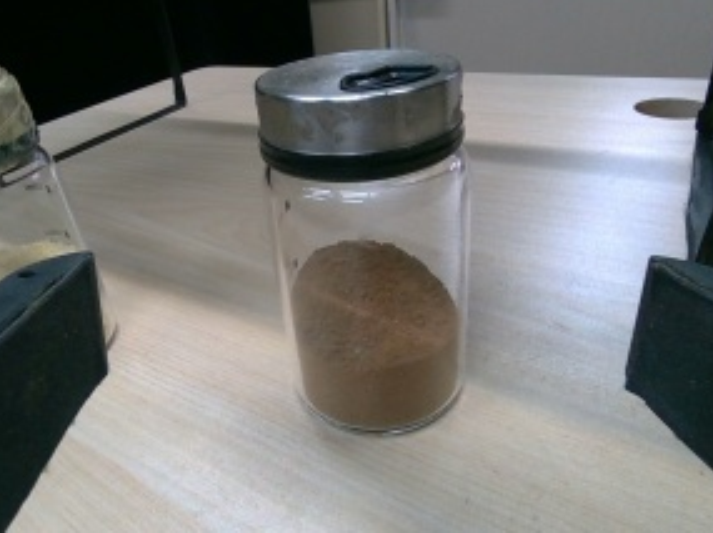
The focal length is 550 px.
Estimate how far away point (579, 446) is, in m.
0.160
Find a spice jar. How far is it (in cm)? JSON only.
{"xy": [359, 108], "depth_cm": 12.4}
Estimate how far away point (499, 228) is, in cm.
27.5
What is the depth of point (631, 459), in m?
0.155
